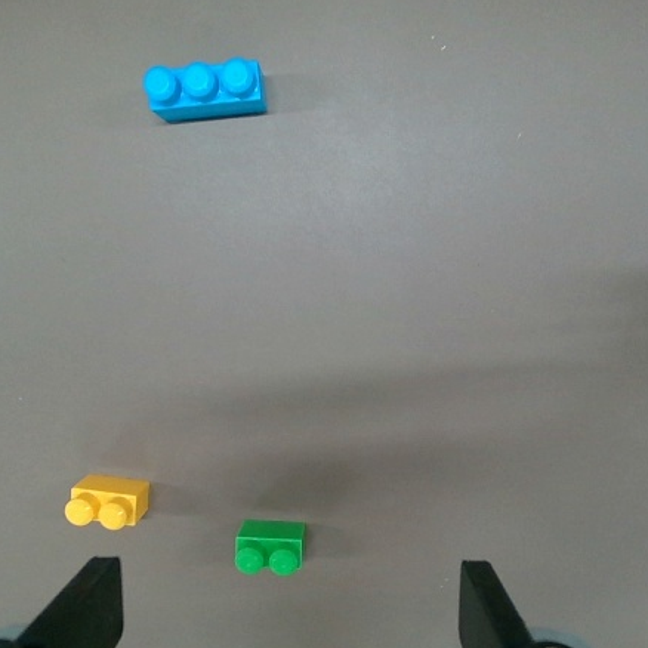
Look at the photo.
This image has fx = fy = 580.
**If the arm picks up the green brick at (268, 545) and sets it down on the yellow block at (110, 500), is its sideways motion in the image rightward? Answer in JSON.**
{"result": "no"}

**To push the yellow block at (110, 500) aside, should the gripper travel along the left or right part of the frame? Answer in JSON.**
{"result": "left"}

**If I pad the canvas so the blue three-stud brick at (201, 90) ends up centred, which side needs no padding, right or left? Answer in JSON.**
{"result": "right"}

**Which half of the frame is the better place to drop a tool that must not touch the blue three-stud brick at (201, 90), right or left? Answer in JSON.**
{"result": "right"}

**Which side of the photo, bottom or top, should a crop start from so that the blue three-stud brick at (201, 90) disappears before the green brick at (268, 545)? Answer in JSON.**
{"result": "top"}

